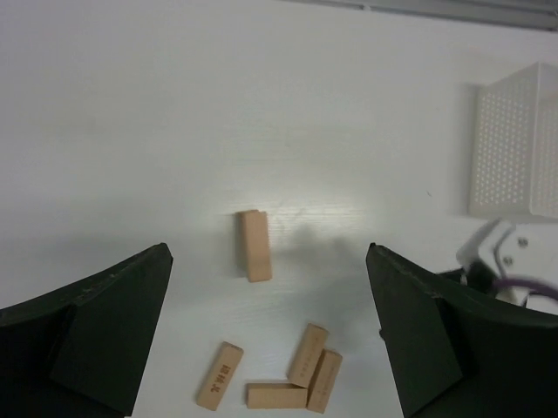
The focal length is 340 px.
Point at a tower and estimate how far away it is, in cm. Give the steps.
Pixel: (255, 246)
Opposite edges: (249, 210), (255, 281)
Size in pixels = √((255 - 249)² + (281 - 210)²) = 71 px
Actual size ≈ 8.2 cm
Distance from the camera = focal length × actual size / size in pixels = 340 × 8.2 / 71 = 39.3 cm
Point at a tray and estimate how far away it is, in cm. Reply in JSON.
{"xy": [519, 152], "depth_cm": 43.9}
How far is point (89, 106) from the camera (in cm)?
38.9
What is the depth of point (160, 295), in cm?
13.9
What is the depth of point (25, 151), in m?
0.37
